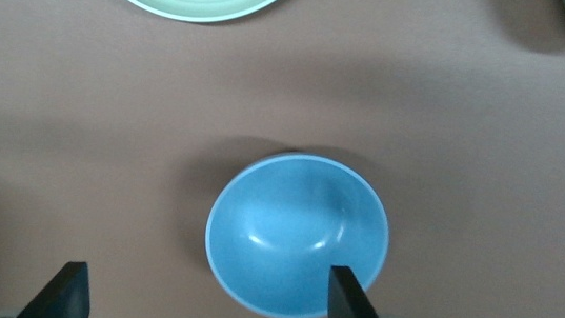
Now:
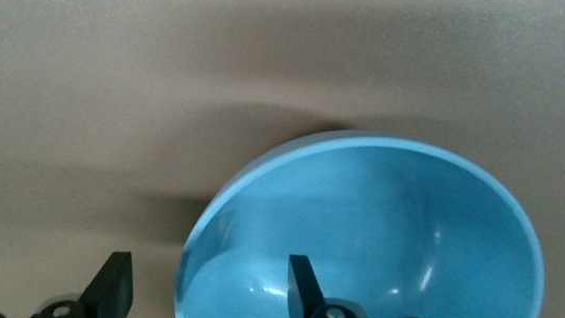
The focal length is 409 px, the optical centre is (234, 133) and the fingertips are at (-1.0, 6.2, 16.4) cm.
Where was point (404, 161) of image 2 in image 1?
[329, 172]
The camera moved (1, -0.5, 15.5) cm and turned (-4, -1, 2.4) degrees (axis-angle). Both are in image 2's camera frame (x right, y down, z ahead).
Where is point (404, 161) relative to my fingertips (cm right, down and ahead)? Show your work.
Same point in image 1: (329, 172)
Lens distortion: small
With the camera's turn undone = (329, 172) rotated by (4, 1, -2.4) degrees = (337, 139)
Shift in x = 337 - 404 = -67 px
Pixels from centre = 337 - 234 = 103 px
Depth = (focal length * move right - pixels from centre * move ahead) / shift = (409 * 1 - 103 * 15.5) / (-67) = (409 - 1596.5) / (-67) = -1187.5 / (-67) = 17.7 cm
Right of the camera = (x - centre x) * depth / focal length = (404 - 234) * 17.7 / 409 = 7.4 cm
Down from the camera = (y - centre y) * depth / focal length = (161 - 133) * 17.7 / 409 = 1.2 cm
Offset = (right, down, depth) - fingertips = (7.4, 1.2, 17.7) - (-1.0, 6.2, 16.4) = (8.4, -5.0, 1.3) cm
Would the fingertips close on that exact spot? no
